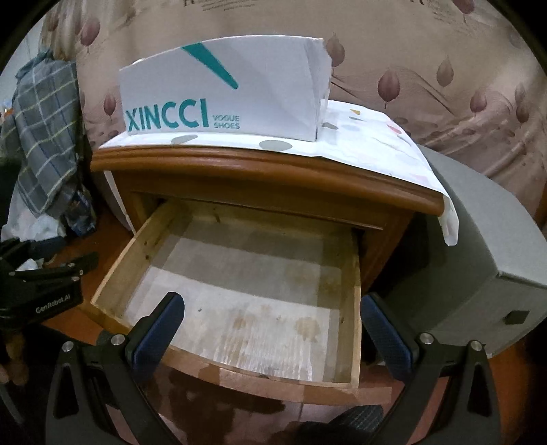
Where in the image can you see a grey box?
[485, 259]

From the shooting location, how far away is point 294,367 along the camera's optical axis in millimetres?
237

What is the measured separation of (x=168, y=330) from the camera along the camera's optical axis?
0.087 m

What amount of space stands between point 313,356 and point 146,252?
322 mm

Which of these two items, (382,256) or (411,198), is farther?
(382,256)

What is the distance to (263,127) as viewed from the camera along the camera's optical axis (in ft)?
0.664

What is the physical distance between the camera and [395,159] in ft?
0.616

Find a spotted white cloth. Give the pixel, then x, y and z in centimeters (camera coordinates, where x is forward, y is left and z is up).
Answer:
(376, 147), at (21.1, -12.1, 10.0)

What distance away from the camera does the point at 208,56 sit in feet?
0.501

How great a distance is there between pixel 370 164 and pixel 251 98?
132 mm

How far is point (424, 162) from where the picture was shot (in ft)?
0.675

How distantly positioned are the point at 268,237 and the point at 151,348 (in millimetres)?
341

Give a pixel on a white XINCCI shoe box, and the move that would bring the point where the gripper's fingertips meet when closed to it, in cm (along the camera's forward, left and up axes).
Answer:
[239,89], offset (4.8, 3.5, 18.2)

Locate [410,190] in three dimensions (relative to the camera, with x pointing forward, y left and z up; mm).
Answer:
(161, -126, 38)

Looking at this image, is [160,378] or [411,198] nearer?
[411,198]

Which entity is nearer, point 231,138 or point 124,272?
point 231,138

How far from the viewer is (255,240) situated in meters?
0.399

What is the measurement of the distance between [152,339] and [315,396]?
11.8 centimetres

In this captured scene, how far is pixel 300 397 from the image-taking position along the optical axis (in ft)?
0.380

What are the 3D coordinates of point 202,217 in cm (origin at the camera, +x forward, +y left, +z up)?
(43.1, 15.0, 3.3)
